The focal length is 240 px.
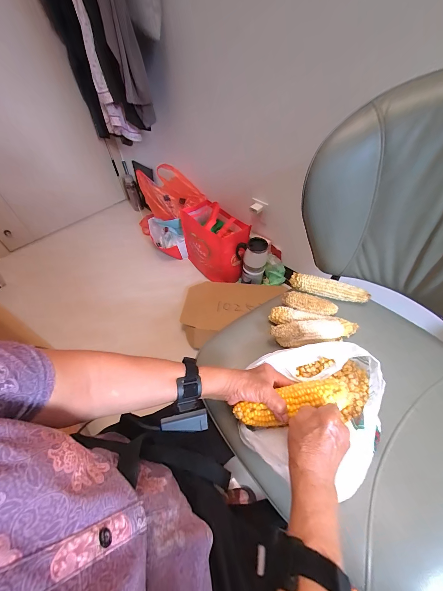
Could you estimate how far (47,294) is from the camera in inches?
54.41

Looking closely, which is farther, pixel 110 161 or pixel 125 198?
pixel 125 198

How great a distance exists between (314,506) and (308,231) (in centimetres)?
47.5

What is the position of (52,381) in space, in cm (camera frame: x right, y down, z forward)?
(-16.8, 8.6, 24.1)

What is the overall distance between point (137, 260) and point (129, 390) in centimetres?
132.8

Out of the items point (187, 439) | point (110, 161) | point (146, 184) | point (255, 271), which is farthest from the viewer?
point (110, 161)

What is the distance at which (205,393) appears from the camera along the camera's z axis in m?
0.36

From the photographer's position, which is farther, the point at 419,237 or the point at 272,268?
the point at 272,268

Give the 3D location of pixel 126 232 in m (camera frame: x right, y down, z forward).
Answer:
(-0.647, -0.424, 1.648)

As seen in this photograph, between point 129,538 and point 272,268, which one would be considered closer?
point 129,538

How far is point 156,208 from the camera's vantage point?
4.234 feet

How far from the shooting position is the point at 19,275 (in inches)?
54.97

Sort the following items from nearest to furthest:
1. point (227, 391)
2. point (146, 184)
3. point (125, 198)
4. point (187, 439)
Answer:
point (227, 391) → point (187, 439) → point (146, 184) → point (125, 198)

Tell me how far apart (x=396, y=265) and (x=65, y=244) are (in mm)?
1747

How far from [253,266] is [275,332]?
0.64m

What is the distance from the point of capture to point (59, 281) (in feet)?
4.66

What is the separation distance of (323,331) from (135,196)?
4.959 ft

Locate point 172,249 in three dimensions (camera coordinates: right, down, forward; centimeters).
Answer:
(-26.0, -24.3, 127.9)

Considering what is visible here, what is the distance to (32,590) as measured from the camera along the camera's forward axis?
0.14 meters

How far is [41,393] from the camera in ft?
0.74

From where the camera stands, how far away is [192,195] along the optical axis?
1.22 m

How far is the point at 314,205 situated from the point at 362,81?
770 millimetres

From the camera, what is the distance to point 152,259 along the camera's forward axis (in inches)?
56.71
